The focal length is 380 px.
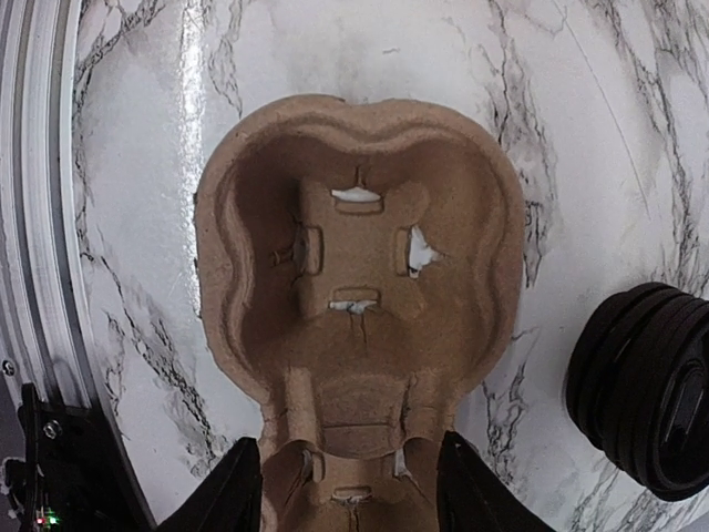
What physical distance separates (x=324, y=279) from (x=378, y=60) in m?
0.10

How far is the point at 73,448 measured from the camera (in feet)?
0.57

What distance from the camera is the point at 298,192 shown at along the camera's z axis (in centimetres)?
15.0

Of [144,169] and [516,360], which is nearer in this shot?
[144,169]

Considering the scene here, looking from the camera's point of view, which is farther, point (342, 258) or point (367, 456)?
point (342, 258)

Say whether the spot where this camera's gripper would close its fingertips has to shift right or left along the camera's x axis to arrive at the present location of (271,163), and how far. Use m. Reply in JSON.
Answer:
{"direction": "left", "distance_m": 0.026}

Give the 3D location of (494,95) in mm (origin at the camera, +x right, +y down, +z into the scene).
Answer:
(65, -73, 148)

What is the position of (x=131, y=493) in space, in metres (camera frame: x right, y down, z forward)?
(-0.133, 0.143, 0.182)

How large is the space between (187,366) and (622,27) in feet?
0.94

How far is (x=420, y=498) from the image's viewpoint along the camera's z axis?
0.16 m

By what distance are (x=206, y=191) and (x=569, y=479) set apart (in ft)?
0.85

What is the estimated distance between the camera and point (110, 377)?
0.538ft

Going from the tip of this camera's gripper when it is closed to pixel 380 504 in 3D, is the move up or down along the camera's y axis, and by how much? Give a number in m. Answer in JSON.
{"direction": "down", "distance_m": 0.078}

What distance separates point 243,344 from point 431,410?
0.241ft

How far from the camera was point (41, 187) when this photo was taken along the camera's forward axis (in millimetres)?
147

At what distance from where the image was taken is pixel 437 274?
0.14 metres

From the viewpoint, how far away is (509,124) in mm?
150

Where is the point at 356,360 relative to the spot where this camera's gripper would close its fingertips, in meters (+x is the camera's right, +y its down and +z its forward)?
(0.003, -0.018, 0.036)

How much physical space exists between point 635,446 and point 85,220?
0.842ft

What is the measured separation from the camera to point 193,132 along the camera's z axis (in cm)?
14.6

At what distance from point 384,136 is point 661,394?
5.44 inches

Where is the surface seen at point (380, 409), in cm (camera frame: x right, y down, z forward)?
(1.2, 5.0, 12.4)

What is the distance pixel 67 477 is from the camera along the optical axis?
17.8cm

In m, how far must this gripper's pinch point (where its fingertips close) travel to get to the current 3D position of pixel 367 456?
0.04

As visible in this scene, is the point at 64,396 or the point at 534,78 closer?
the point at 534,78
